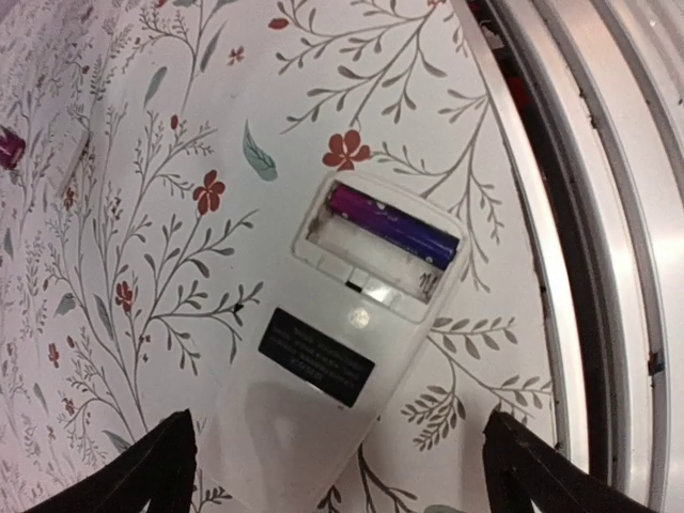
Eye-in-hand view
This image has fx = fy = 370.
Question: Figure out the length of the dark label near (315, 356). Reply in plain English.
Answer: around 3.7 cm

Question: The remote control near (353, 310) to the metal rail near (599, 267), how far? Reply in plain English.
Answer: They're about 8.7 cm apart.

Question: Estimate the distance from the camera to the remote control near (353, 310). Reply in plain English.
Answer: It's 11.0 cm away.

